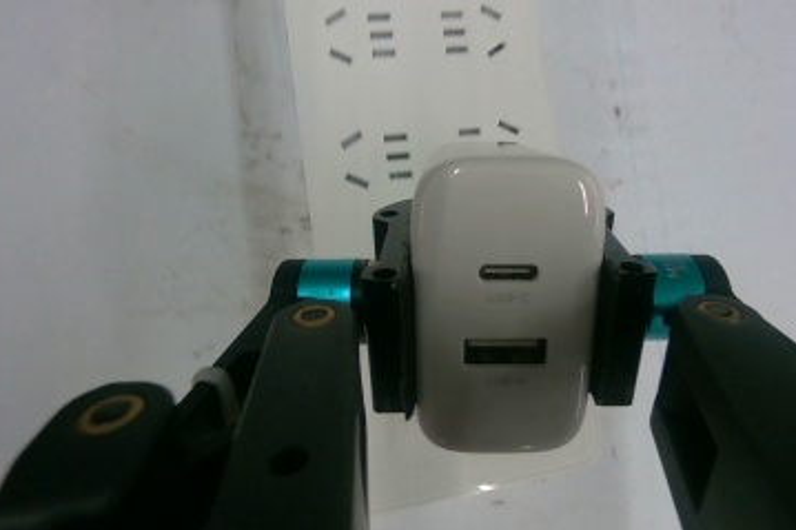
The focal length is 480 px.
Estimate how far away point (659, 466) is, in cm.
19.9
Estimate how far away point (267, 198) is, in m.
0.179
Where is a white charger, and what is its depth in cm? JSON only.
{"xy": [506, 211], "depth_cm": 7.2}
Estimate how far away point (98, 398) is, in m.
0.054
